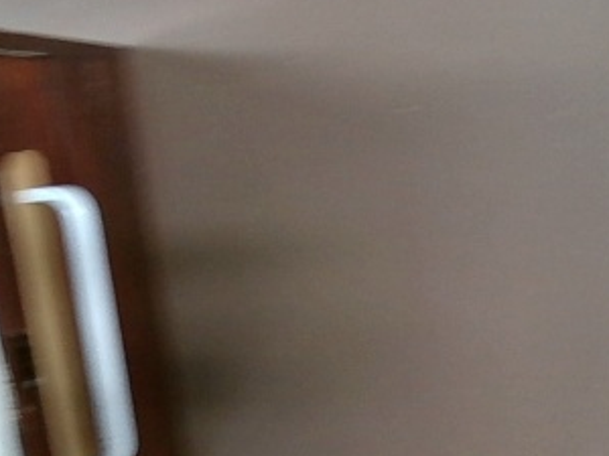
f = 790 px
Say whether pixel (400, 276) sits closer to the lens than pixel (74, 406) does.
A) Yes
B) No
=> B)
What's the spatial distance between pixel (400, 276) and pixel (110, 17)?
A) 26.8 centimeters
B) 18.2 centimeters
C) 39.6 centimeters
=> A)
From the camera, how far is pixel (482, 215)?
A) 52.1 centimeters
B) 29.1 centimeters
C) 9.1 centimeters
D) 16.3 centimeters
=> A)
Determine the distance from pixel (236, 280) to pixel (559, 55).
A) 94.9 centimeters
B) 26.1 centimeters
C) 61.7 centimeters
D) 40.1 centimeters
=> B)
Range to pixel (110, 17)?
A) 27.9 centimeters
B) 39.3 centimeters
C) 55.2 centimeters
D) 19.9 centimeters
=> C)
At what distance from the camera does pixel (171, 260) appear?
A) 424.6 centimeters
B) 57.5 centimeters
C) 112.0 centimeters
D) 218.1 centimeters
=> B)
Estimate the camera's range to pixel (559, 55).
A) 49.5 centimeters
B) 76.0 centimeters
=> A)
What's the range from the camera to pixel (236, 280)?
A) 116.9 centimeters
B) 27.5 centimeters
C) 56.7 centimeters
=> C)
